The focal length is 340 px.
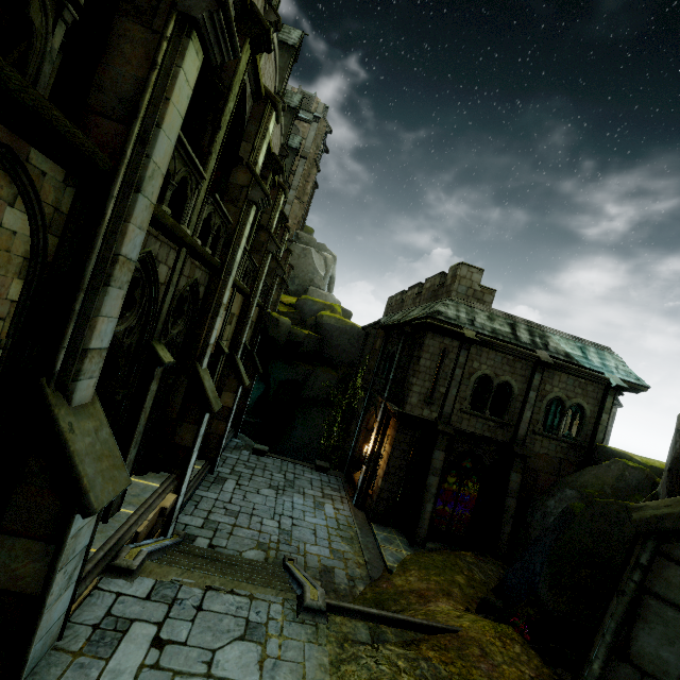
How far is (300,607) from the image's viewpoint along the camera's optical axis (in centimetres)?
697

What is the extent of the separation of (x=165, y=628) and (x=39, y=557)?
8.72ft

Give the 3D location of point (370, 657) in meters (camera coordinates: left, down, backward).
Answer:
(-0.55, 5.73, -6.14)

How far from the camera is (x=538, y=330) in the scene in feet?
56.5

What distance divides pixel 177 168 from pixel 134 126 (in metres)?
2.07

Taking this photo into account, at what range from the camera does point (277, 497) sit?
1580 cm

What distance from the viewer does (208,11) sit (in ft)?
14.8

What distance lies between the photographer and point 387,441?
651 inches

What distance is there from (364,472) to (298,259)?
25158mm

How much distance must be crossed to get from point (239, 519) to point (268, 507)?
173cm

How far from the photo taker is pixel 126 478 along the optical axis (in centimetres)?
509

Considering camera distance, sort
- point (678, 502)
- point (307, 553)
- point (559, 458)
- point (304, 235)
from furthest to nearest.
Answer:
1. point (304, 235)
2. point (559, 458)
3. point (307, 553)
4. point (678, 502)

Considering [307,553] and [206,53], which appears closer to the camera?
[206,53]

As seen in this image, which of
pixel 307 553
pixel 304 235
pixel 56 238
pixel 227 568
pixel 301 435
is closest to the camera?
pixel 56 238

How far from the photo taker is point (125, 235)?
456cm

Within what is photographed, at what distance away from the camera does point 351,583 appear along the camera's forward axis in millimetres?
11398

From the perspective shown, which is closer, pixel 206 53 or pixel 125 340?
pixel 206 53

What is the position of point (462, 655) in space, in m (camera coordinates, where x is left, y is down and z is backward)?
(-2.39, 6.12, -6.61)

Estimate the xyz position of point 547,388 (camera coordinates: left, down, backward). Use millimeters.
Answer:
(-9842, 2291, -16109)

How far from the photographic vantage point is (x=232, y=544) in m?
11.6

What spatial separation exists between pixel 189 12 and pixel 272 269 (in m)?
18.0

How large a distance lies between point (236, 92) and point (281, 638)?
37.4 ft

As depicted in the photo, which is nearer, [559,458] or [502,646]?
[502,646]
